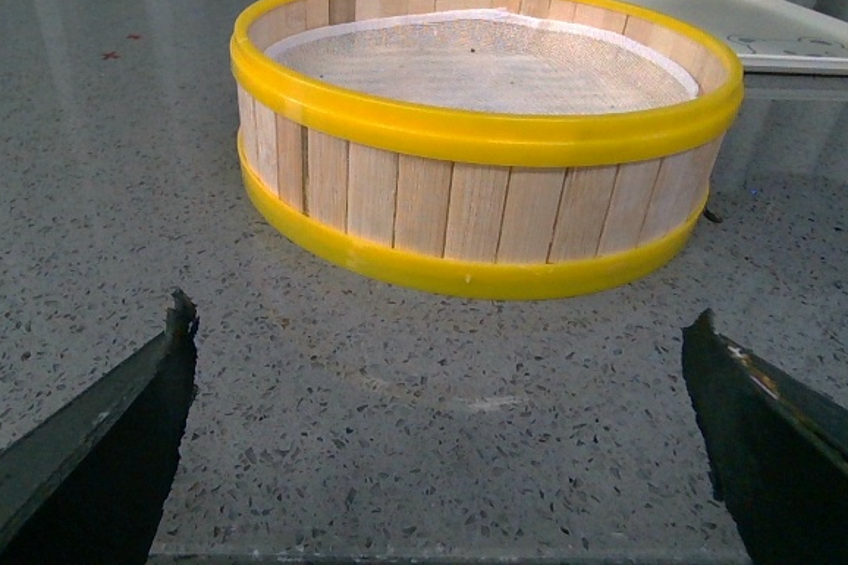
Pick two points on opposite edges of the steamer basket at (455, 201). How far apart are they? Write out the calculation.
Real size ≈ 17.5 cm
Edge pixels: (241, 115), (713, 160)
Size in the image = √((713 − 241)² + (160 − 115)²) = 474 px
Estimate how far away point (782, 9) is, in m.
0.63
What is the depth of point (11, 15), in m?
0.49
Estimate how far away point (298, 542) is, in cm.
13.0
